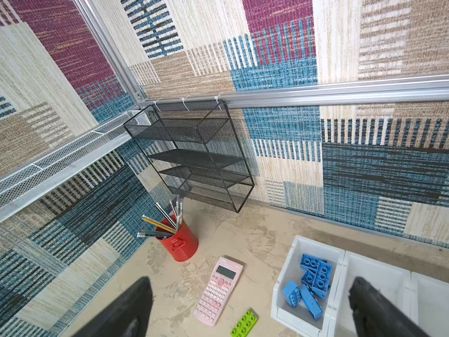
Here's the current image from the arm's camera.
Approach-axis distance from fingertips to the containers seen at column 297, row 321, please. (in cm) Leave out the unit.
18.7
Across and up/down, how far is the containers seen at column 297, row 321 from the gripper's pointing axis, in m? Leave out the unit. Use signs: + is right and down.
(0.098, 0.357)
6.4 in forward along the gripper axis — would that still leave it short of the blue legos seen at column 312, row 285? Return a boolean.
true
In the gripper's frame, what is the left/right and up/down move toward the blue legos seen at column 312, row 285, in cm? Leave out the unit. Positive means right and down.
(14.2, 32.5)
